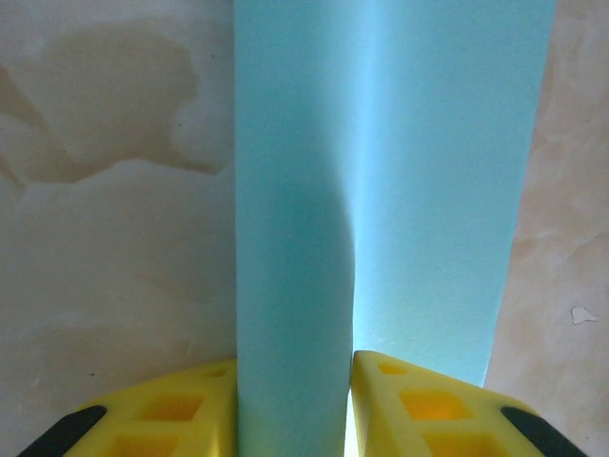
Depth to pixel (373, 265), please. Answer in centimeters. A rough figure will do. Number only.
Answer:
10
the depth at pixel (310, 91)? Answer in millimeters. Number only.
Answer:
61
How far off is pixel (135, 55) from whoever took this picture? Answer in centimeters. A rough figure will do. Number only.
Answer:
7
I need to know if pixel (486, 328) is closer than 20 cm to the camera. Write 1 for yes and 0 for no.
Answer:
1
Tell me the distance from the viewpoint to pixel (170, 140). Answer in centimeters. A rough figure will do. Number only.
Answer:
7
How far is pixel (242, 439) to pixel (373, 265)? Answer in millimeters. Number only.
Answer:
50
